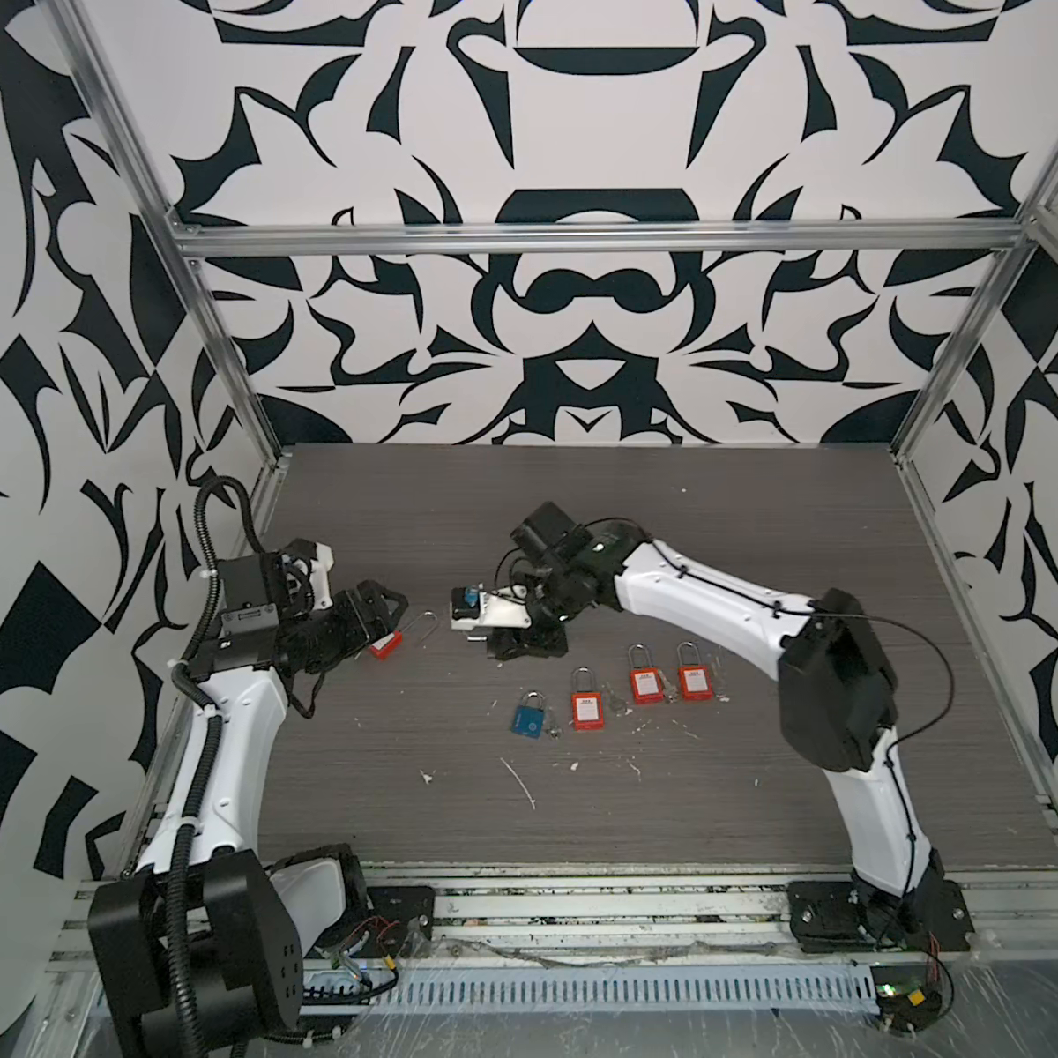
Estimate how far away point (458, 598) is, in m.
0.751
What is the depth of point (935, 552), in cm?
114.4
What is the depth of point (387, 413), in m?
1.225
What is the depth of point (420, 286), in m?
1.043
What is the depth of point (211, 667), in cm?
56.4
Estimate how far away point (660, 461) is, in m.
1.274
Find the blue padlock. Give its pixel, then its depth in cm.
(528, 720), 89.8 cm
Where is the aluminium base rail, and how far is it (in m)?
(480, 918), 0.766 m
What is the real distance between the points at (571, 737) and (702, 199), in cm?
76.7
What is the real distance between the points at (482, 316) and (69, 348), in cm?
55.5
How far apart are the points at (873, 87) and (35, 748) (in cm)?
124.1
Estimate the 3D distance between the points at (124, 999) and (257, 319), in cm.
94.4
